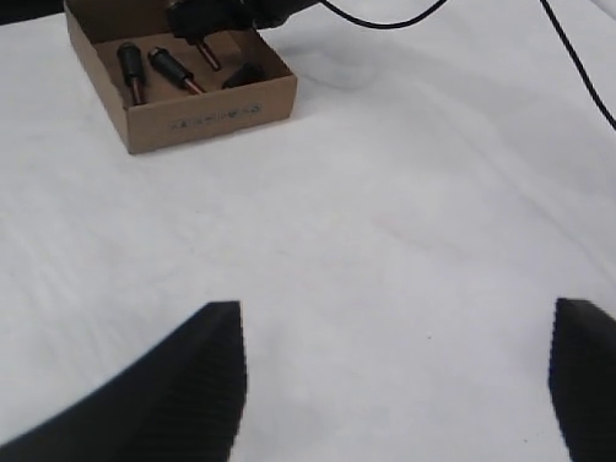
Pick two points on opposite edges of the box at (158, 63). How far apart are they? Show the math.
True span: about 14.9 cm
Edges: (90, 78), (263, 40)
Span in the image = sqrt((263 - 90)^2 + (78 - 40)^2) = 177 px
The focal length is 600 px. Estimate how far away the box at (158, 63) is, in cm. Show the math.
Depth = focal length * true span / span in the image = 600 * 14.9 / 177 = 50.5 cm
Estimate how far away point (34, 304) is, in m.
0.393
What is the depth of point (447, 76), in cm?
66.1
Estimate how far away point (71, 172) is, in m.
0.460
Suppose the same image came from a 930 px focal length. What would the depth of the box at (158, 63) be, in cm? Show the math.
Depth = focal length * true span / span in the image = 930 * 14.9 / 177 = 78.3 cm
